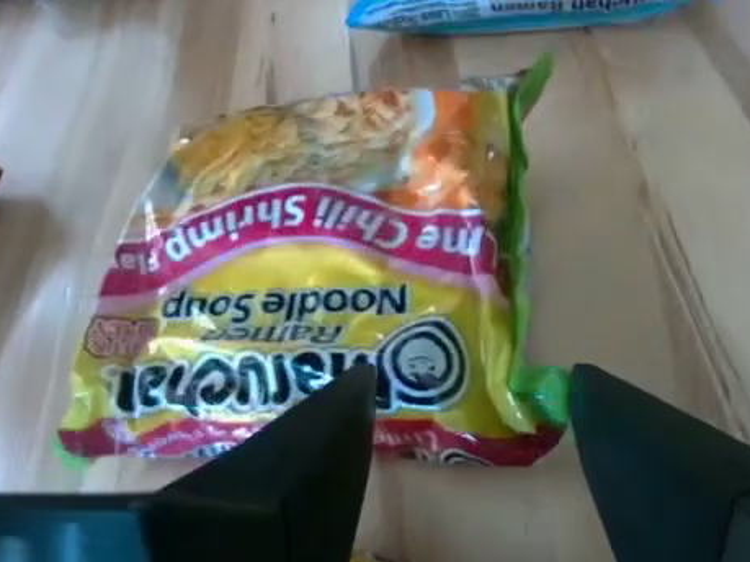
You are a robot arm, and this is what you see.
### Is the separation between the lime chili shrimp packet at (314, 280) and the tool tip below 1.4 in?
No

